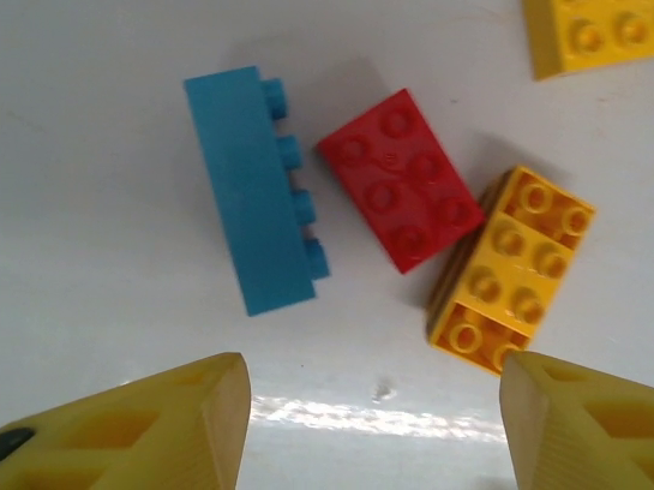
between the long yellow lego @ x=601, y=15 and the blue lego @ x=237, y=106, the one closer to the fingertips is the blue lego.
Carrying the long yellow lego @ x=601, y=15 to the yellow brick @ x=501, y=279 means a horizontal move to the left in the frame.
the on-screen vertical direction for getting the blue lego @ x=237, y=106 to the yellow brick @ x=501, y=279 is down
